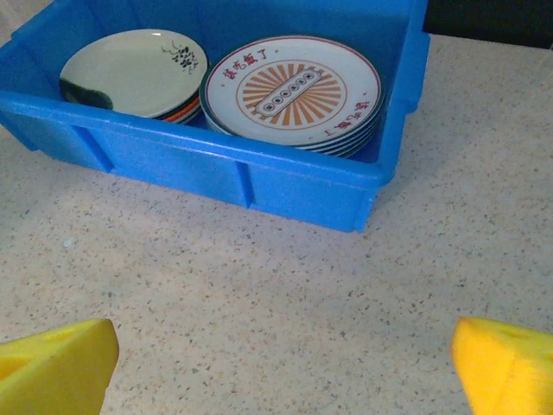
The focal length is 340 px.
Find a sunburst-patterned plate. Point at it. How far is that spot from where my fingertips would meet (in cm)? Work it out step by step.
Where the fingertips would meet: pixel (282, 336), depth: about 9.3 cm
Sunburst-patterned plate: pixel (300, 91), depth: about 34.3 cm
Ahead = object depth - fingertip depth = 34.3 - 9.3 = 25.0 cm
Right of the fingertips: about 2.1 cm
Down from the fingertips: about -15.6 cm
Total distance = sqrt(ahead^2 + right^2 + down^2) = sqrt(25.0^2 + 2.1^2 + (-15.6)^2) = 29.5 cm
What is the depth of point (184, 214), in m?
0.31
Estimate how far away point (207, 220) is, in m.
0.31
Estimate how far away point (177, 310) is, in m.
0.27
